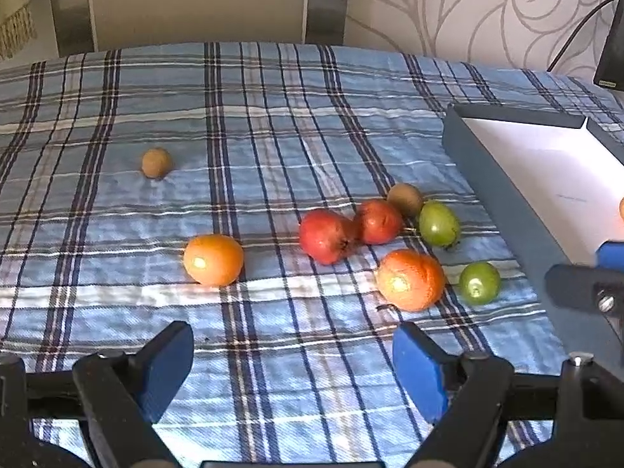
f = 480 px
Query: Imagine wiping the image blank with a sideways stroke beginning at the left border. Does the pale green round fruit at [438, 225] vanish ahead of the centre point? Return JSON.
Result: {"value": "no"}
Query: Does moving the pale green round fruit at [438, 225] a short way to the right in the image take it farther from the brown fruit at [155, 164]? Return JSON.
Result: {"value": "yes"}
